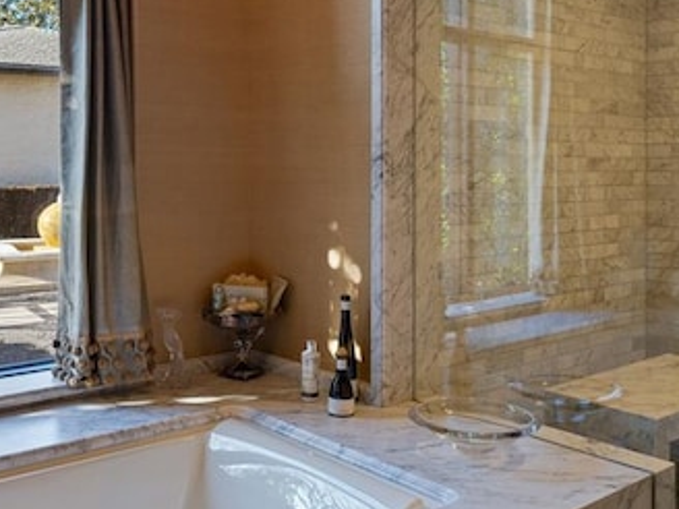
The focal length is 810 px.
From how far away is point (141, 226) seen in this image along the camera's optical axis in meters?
2.70

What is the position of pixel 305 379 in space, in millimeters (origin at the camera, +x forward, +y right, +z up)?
(2621, -114, -393)

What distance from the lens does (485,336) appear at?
108 inches

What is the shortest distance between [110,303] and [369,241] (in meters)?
0.85

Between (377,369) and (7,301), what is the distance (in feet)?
4.01

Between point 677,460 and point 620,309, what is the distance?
2.07ft

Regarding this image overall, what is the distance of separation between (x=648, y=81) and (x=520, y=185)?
21.5 inches

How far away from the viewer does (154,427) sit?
234cm

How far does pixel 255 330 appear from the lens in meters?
2.80

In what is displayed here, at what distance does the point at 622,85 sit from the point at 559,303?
0.76 m

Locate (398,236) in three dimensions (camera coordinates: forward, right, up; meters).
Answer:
(2.52, 0.18, 0.06)

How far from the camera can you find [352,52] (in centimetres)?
254

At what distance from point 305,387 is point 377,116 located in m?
0.88

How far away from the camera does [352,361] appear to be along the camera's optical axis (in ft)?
8.41

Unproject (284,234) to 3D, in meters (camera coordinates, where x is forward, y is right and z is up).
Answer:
(2.84, -0.20, 0.07)

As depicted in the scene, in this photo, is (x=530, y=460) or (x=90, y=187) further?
(x=90, y=187)

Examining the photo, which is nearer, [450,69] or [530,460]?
[530,460]

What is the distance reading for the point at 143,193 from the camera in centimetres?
269

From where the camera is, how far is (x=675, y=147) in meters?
2.81

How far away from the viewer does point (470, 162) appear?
8.86 ft
